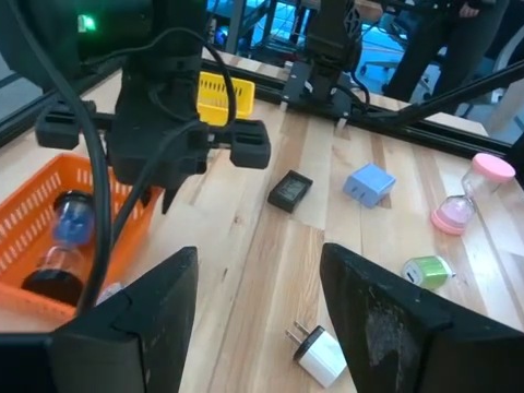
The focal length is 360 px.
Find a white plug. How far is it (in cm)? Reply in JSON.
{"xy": [320, 358], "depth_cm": 26.8}
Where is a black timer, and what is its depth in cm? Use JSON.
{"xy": [286, 195], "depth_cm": 43.0}
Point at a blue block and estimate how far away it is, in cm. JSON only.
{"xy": [368, 185], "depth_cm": 45.5}
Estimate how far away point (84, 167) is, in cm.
35.7
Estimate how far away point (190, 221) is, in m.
0.39
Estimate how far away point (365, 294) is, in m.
0.08
